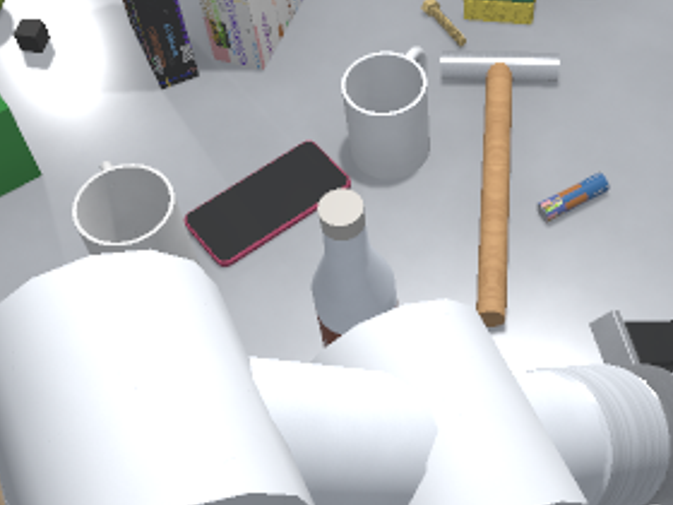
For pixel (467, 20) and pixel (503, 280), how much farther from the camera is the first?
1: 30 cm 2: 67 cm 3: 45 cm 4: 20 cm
4

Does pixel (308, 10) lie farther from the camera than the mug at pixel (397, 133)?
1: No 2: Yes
2

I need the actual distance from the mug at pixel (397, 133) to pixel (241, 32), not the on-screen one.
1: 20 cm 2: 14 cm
1

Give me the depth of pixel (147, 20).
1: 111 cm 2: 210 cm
1

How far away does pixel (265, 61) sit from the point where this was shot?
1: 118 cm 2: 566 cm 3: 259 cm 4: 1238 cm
1

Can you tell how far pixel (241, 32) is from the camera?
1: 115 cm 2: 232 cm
1

